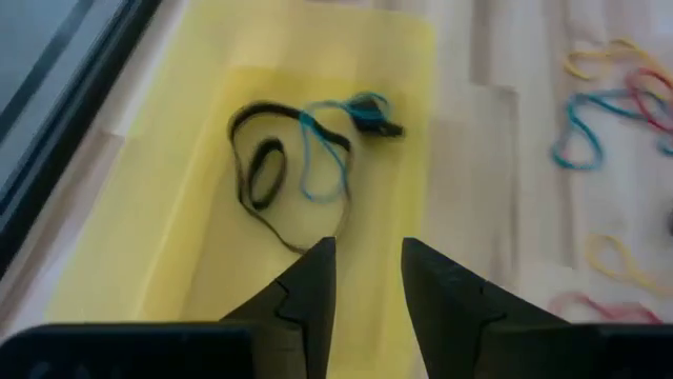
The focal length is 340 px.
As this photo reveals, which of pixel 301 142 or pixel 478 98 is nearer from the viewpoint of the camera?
pixel 301 142

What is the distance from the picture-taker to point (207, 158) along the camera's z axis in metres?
0.278

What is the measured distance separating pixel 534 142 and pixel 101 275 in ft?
1.096

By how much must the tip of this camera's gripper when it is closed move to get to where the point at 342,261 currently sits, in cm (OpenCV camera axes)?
(-0.8, 3.0, 13.5)

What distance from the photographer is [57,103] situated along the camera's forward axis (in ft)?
0.920

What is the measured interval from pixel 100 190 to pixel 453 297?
0.291 meters

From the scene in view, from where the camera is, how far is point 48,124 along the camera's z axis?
0.894 ft

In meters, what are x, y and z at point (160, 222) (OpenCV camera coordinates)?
(-0.134, 0.022, 0.253)

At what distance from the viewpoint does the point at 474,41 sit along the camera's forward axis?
1.079ft

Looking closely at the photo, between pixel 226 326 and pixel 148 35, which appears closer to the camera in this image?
pixel 226 326

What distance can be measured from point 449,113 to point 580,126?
11.3 cm

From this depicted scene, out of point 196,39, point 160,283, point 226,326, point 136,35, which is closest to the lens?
point 226,326

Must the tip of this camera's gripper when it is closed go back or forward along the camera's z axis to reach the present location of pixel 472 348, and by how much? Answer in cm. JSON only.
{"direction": "back", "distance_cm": 4.8}

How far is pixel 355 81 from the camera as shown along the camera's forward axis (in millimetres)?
307

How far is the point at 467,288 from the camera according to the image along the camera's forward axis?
71 mm

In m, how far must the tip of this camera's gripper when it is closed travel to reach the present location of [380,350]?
0.143

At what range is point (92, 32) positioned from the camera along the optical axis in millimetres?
313

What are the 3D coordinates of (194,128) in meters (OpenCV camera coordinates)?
(-0.122, -0.054, 0.286)

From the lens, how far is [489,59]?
320mm

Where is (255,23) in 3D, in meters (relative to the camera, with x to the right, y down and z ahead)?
(-0.070, -0.140, 0.280)

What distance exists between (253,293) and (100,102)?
0.220 m

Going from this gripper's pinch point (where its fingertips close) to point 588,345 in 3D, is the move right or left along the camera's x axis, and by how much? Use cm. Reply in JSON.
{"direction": "right", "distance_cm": 1.7}

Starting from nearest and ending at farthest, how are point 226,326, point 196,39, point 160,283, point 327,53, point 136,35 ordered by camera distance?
point 226,326
point 160,283
point 196,39
point 327,53
point 136,35

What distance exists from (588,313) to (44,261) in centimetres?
38.8

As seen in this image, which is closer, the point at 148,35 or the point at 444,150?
the point at 444,150

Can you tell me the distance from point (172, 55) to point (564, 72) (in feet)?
1.113

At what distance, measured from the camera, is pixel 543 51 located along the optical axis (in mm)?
325
